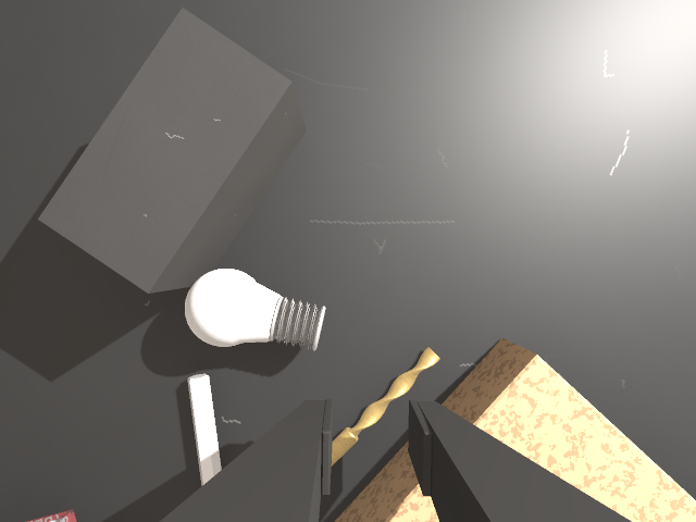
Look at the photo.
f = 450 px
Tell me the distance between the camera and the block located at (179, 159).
~5.0 inches
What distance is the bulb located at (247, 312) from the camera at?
~6.0 inches
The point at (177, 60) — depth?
~5.0 inches
